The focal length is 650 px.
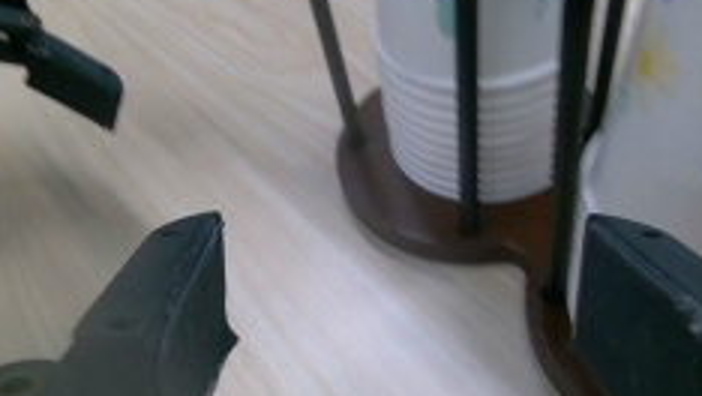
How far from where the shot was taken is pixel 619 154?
14.3cm

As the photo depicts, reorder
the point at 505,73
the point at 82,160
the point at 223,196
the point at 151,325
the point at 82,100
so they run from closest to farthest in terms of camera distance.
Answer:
the point at 151,325 < the point at 505,73 < the point at 82,100 < the point at 223,196 < the point at 82,160

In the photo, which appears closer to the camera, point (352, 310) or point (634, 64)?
point (634, 64)

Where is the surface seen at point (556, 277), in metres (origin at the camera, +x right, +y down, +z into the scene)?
(0.061, 0.024, 0.192)

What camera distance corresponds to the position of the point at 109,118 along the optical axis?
252 mm

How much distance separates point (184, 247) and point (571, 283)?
0.136 m

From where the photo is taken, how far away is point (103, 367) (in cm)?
6.7

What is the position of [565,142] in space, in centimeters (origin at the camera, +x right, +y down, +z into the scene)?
(5.0, -1.3, 15.2)

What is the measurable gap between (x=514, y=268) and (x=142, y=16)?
0.926 feet

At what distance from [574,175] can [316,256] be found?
0.113 m

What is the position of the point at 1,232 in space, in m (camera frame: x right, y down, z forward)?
(-0.155, 0.015, 0.286)

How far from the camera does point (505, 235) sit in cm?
22.2

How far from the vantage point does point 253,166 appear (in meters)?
0.286

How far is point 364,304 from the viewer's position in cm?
22.7

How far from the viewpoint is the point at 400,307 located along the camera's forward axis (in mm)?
224

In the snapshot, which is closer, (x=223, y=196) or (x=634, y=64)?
(x=634, y=64)

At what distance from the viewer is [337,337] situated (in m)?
0.220

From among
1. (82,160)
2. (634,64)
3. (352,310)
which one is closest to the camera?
(634,64)

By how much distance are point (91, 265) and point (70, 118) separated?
0.350 feet

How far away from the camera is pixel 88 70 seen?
24.1 centimetres

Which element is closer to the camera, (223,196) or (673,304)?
(673,304)

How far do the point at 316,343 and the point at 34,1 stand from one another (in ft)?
1.131

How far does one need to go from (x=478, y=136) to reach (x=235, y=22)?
220 millimetres
